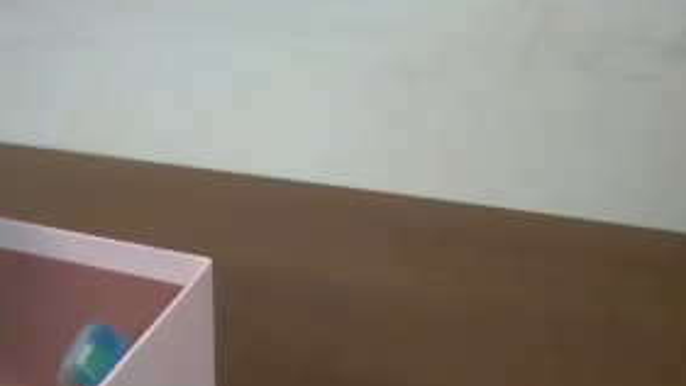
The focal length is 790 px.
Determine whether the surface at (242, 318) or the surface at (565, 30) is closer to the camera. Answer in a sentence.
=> Out of the surface at (242, 318) and the surface at (565, 30), closest to the camera is the surface at (242, 318).
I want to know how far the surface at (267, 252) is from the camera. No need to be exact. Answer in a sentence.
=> As far as I can tell, the surface at (267, 252) is 53 cm from the camera.
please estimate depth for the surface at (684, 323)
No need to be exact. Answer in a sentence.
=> The camera is separated from the surface at (684, 323) by 48 cm.
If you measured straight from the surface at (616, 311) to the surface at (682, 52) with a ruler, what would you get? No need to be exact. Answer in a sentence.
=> The distance from the surface at (616, 311) to the surface at (682, 52) is 19 cm.
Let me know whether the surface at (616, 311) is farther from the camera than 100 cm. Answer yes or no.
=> no
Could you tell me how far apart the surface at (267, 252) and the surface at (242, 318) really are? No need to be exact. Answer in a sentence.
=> distance from the surface at (267, 252) to the surface at (242, 318) is roughly 8 cm
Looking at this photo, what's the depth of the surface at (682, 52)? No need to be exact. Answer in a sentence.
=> The depth at the surface at (682, 52) is 55 cm.
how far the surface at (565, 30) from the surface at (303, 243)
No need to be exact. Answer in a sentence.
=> The surface at (565, 30) and the surface at (303, 243) are 23 cm apart.
